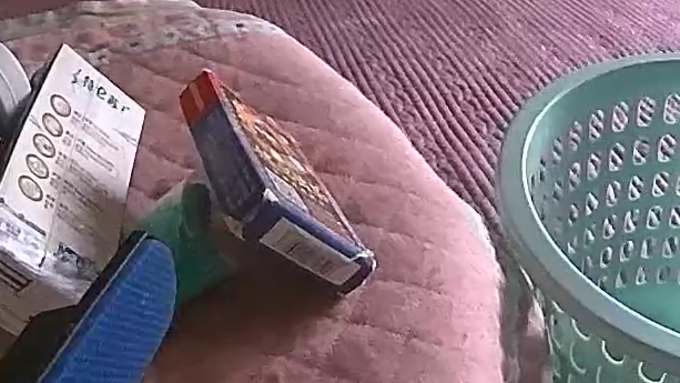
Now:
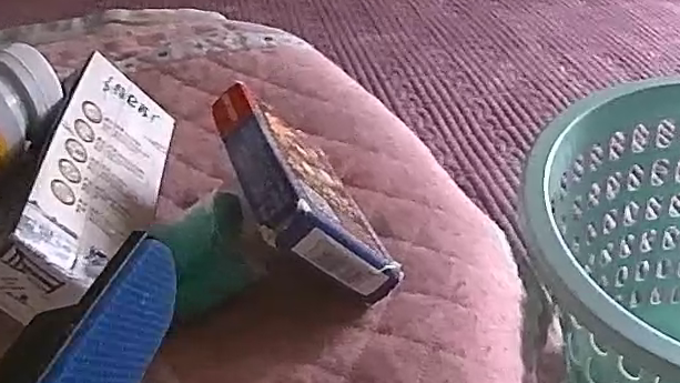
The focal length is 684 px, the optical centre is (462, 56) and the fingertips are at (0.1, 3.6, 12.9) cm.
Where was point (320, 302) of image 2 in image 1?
[294, 294]
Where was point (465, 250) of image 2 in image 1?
[440, 235]
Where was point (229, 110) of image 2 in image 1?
[195, 99]
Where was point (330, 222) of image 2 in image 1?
[298, 211]
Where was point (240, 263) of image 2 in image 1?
[214, 256]
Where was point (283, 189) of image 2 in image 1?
[249, 178]
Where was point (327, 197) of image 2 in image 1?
[296, 185]
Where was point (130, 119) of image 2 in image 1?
[99, 111]
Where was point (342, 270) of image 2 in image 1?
[312, 259]
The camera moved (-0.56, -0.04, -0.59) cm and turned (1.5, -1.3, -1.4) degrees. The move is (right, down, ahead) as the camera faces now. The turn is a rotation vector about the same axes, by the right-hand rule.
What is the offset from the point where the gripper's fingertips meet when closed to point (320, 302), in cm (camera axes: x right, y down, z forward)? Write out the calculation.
In image 1: (294, 294)
Lens distortion: too large to triangulate
Estimated depth ≈ 23.6 cm
Right of the camera ≈ -5.2 cm
Down from the camera ≈ 9.0 cm
From the fingertips = (right, down, depth) - fingertips = (-5.2, 9.0, 23.6) - (0.1, 3.6, 12.9) = (-5.3, 5.4, 10.7) cm
Between the fingers? no
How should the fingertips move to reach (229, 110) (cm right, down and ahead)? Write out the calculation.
In image 1: (195, 99)
Lens distortion: too large to triangulate
Estimated depth ≈ 24.8 cm
Right of the camera ≈ -8.8 cm
Down from the camera ≈ 2.0 cm
From the fingertips = (right, down, depth) - fingertips = (-8.8, 2.0, 24.8) - (0.1, 3.6, 12.9) = (-8.9, -1.6, 11.9) cm
Between the fingers? no
